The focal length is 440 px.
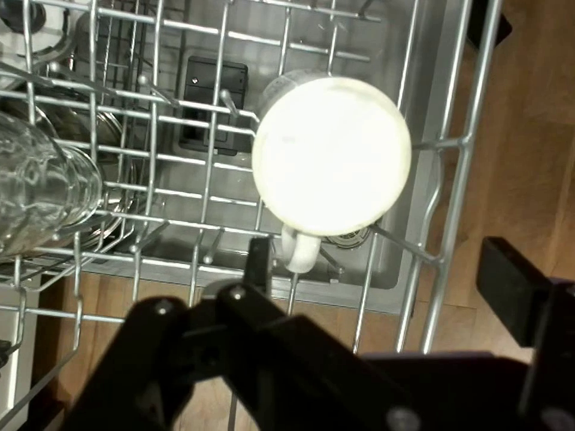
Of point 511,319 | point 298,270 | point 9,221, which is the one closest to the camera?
point 511,319

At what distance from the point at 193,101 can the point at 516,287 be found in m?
0.630

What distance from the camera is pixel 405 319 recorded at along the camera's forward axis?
220 millimetres

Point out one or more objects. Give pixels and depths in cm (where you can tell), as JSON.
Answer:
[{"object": "mug", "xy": [330, 155], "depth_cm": 21.7}, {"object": "clear glass", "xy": [0, 180]}]

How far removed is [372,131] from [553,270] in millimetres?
940

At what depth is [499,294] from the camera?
0.147 meters

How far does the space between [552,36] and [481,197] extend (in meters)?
0.361

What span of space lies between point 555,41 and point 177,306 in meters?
1.057

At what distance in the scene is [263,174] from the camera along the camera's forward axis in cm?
21.9

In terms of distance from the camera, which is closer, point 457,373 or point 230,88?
point 457,373

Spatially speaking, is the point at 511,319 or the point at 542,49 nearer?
the point at 511,319

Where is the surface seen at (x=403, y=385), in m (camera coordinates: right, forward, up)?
(0.022, 0.084, -0.033)

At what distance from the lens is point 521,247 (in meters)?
0.950

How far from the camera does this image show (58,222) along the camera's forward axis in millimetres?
249

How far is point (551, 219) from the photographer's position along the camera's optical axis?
945mm

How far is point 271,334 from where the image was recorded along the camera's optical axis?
0.306 ft

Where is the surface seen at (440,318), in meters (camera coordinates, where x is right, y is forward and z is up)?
(0.339, 0.964, -0.229)

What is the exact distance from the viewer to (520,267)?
0.135m
